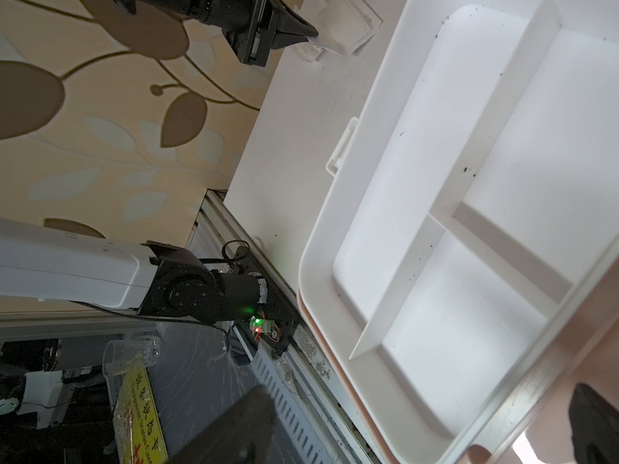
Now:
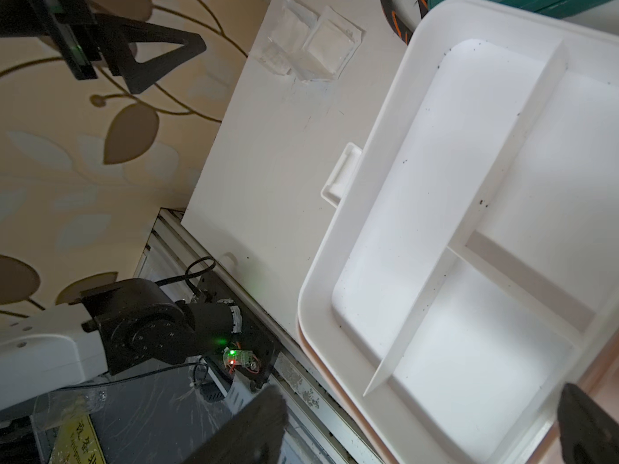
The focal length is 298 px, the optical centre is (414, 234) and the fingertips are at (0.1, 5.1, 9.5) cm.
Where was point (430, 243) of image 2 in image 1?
[415, 211]
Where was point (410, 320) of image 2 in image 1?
[394, 289]
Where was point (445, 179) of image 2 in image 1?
[436, 149]
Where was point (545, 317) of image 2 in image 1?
[519, 287]
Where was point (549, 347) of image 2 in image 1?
[526, 321]
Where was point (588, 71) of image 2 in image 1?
[582, 26]
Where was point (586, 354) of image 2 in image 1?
[553, 322]
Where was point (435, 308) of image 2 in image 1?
[423, 279]
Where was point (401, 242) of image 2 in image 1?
[394, 213]
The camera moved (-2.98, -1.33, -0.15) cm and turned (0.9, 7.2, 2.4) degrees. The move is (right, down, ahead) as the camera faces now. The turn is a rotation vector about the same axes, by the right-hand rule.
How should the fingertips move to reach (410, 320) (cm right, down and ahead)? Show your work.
In image 1: (394, 289)
Lens distortion: small
Corrected for the turn = (394, 289) rotated by (-0.9, -7.2, -2.4) degrees = (358, 296)
Shift in x = 358 - 410 = -52 px
Pixels from centre = 358 - 414 = -56 px
Depth = (focal length * move right - pixels from centre * move ahead) / shift = (298 * (-2.98) - (-56) * (-0.15)) / (-52) = (-888.04 - 8.4) / (-52) = -896.44 / (-52) = 17.2 cm
Right of the camera ~ -0.2 cm
Down from the camera ~ 4.6 cm
Offset = (right, down, depth) - fingertips = (-0.2, 4.6, 17.2) - (0.1, 5.1, 9.5) = (-0.3, -0.5, 7.7) cm
Is that point where the fingertips would close? no
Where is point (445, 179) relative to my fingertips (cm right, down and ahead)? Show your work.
In image 1: (436, 149)
Lens distortion: small
Corrected for the turn = (436, 149) rotated by (-0.9, -7.2, -2.4) degrees = (395, 154)
Shift in x = 395 - 445 = -50 px
Pixels from centre = 395 - 414 = -19 px
Depth = (focal length * move right - pixels from centre * move ahead) / shift = (298 * (-2.98) - (-19) * (-0.15)) / (-50) = (-888.04 - 2.85) / (-50) = -890.89 / (-50) = 17.8 cm
Right of the camera ~ 1.9 cm
Down from the camera ~ -3.1 cm
Offset = (right, down, depth) - fingertips = (1.9, -3.1, 17.8) - (0.1, 5.1, 9.5) = (1.8, -8.2, 8.3) cm
Is that point where the fingertips would close? no
